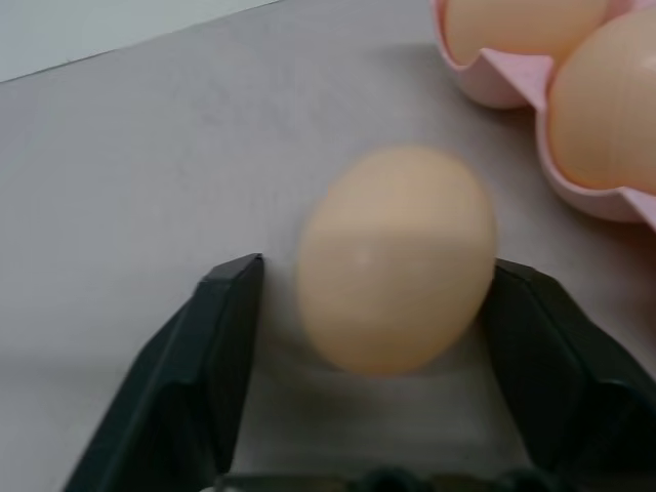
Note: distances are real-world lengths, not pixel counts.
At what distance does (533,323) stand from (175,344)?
6.1 centimetres

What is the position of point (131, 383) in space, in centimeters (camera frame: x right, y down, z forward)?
(-3.0, 2.1, 6.0)

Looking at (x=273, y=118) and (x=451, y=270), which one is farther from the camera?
(x=273, y=118)

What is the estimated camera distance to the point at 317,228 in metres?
0.082

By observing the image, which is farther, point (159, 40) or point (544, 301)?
point (159, 40)

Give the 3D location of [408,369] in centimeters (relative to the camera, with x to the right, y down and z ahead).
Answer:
(1.5, 2.3, 7.6)

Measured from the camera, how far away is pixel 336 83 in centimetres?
13.7

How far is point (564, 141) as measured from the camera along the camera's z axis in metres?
0.084

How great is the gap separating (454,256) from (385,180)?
0.020 meters

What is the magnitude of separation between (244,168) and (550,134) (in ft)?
0.270

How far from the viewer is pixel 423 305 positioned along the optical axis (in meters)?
0.072

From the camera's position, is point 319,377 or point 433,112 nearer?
point 319,377

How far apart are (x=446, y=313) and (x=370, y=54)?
0.106m

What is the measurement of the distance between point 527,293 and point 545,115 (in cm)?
4.0

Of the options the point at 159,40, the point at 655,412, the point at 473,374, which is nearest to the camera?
the point at 655,412

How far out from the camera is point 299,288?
0.266ft

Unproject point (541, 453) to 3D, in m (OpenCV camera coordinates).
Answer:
(0.037, 0.035, 0.069)

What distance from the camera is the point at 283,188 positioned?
118 millimetres

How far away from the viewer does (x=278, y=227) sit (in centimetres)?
11.2

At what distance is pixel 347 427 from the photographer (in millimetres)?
84

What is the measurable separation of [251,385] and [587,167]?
0.277 feet

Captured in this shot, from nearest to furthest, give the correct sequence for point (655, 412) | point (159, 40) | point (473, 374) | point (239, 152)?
point (655, 412) < point (473, 374) < point (239, 152) < point (159, 40)

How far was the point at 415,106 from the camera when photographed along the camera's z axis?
12.9cm
